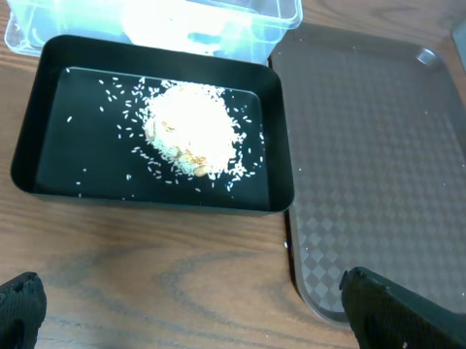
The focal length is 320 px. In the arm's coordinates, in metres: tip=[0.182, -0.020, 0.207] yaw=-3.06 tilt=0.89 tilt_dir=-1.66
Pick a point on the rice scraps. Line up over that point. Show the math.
Rice scraps: at (188, 128)
Where the gripper would land: (139, 304)
Gap right in the picture ≈ 0.042 m
Gap up in the picture ≈ 0.191 m
Picture right, in the arm's axes = (cos(yaw), sin(yaw)) = (cos(-3.06), sin(-3.06)) = (-0.997, -0.082)
Picture up, in the arm's axes = (-sin(yaw), cos(yaw)) = (0.082, -0.997)
Move = gap right * picture right + gap up * picture up = 0.042 * (-0.997, -0.082) + 0.191 * (0.082, -0.997) = (-0.026, -0.194) m
New position = tip + move = (0.182, -0.020) + (-0.026, -0.194) = (0.156, -0.214) m
Length of the move = sqrt((-0.026)^2 + (-0.194)^2) = 0.196 m
Lined up before the move (within 0.02 m)? 0.196 >= 0.02, so no
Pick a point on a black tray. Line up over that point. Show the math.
Black tray: at (44, 145)
Where the gripper would land: (139, 304)
Gap right in the picture ≈ -0.111 m
Gap up in the picture ≈ 0.152 m
Picture right, in the arm's axes = (cos(yaw), sin(yaw)) = (cos(-3.06), sin(-3.06)) = (-0.997, -0.082)
Picture up, in the arm's axes = (-sin(yaw), cos(yaw)) = (0.082, -0.997)
Move = gap right * picture right + gap up * picture up = -0.111 * (-0.997, -0.082) + 0.152 * (0.082, -0.997) = (0.123, -0.142) m
New position = tip + move = (0.182, -0.020) + (0.123, -0.142) = (0.305, -0.162) m
Length of the move = sqrt(0.123^2 + (-0.142)^2) = 0.188 m
Lined up before the move (within 0.02 m)? 0.188 >= 0.02, so no
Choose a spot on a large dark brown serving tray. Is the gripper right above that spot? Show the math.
Large dark brown serving tray: at (391, 145)
Where the gripper would land: (139, 304)
Gap right in the picture ≈ 0.319 m
Gap up in the picture ≈ 0.201 m
Picture right, in the arm's axes = (cos(yaw), sin(yaw)) = (cos(-3.06), sin(-3.06)) = (-0.997, -0.082)
Picture up, in the arm's axes = (-sin(yaw), cos(yaw)) = (0.082, -0.997)
Move = gap right * picture right + gap up * picture up = 0.319 * (-0.997, -0.082) + 0.201 * (0.082, -0.997) = (-0.302, -0.227) m
New position = tip + move = (0.182, -0.020) + (-0.302, -0.227) = (-0.120, -0.247) m
Length of the move = sqrt((-0.302)^2 + (-0.227)^2) = 0.378 m
Lined up (within 0.02 m)? 0.378 >= 0.02, so no
